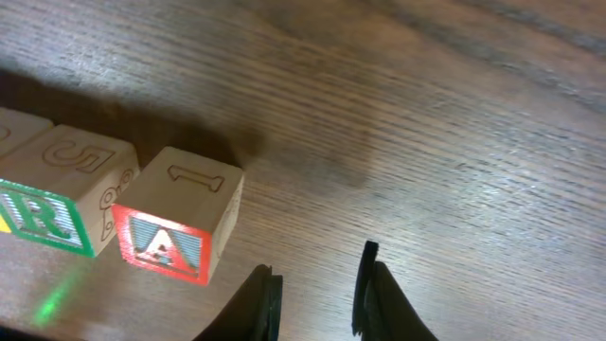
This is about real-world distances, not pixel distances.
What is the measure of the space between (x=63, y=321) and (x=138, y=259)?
0.199 metres

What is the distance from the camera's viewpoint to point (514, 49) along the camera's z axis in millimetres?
72

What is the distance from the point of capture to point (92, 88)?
0.099m

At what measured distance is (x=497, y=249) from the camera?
11.2cm

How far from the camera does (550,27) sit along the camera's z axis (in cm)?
6.9

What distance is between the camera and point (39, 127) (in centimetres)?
10.6

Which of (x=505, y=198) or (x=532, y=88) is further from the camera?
(x=505, y=198)

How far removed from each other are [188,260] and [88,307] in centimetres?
16.8

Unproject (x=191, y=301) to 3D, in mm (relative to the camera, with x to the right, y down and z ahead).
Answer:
(-62, 76, 175)

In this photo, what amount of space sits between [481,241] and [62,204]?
13.9 centimetres

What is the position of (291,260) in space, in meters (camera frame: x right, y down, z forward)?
(-0.004, 0.040, 0.136)

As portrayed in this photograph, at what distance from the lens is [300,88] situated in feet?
0.287

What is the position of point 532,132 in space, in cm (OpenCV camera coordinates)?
(6.4, -1.0, 8.4)

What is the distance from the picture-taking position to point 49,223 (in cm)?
9.7

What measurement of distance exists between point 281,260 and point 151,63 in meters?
0.093

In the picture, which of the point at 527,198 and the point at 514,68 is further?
the point at 527,198

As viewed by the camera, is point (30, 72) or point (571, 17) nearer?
point (571, 17)

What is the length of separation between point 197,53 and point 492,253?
0.401 feet

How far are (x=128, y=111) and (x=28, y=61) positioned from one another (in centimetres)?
3.3

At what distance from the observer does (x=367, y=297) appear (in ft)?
0.226

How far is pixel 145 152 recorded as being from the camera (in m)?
0.112
